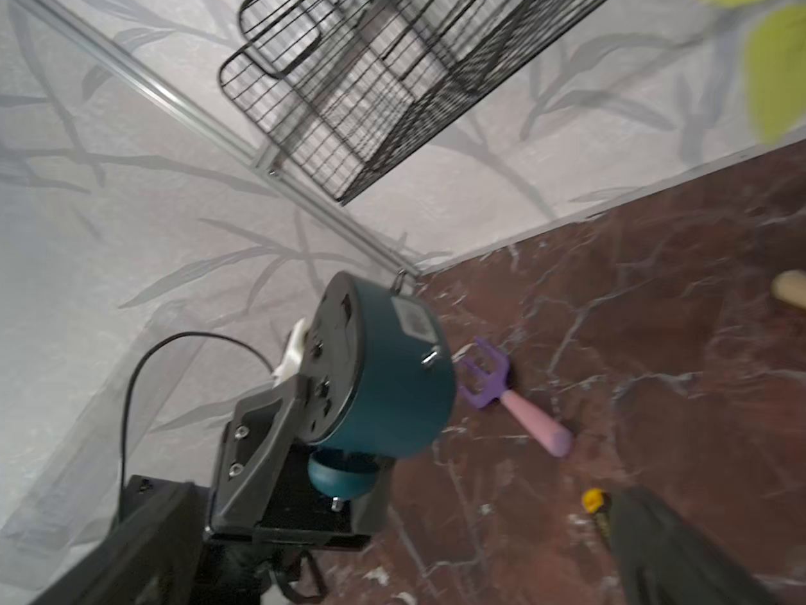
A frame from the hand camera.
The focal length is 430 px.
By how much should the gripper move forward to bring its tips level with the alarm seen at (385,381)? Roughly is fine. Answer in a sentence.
The approach-axis offset between the TCP and the alarm seen at (385,381) is 8 cm.

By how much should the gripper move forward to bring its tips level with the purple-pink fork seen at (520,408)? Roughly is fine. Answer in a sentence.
The approach-axis offset between the TCP and the purple-pink fork seen at (520,408) is 29 cm.

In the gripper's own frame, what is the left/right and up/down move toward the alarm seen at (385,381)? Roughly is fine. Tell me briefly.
Move the gripper 1 cm left and 4 cm down.

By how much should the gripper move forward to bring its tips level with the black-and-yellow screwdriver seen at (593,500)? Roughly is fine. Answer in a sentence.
The approach-axis offset between the TCP and the black-and-yellow screwdriver seen at (593,500) is 17 cm.

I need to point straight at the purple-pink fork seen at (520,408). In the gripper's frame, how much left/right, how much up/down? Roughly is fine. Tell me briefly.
It's 13 cm right and 26 cm down.

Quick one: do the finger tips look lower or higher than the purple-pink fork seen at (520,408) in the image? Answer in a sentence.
The finger tips are lower in the image.

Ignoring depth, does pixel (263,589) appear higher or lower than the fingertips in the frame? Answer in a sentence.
Pixel (263,589) is lower in the frame.

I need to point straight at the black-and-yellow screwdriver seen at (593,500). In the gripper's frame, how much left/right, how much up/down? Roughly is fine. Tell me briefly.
Move the gripper 16 cm right and 24 cm down.

